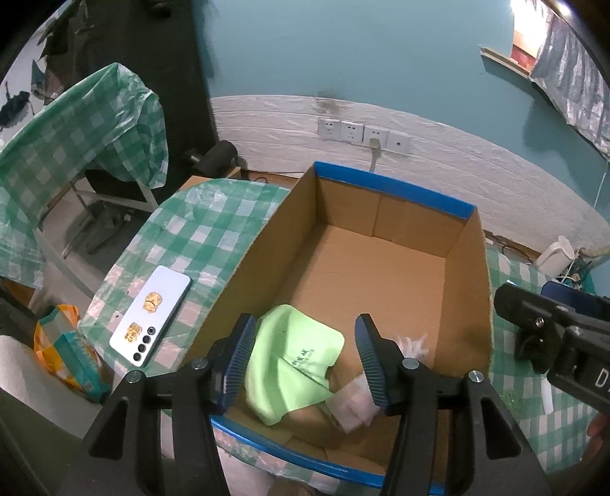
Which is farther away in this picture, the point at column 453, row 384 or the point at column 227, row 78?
the point at column 227, row 78
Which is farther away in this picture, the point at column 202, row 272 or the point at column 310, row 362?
the point at column 202, row 272
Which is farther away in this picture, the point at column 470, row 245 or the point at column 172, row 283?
the point at column 172, row 283
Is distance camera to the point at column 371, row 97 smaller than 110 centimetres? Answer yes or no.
yes
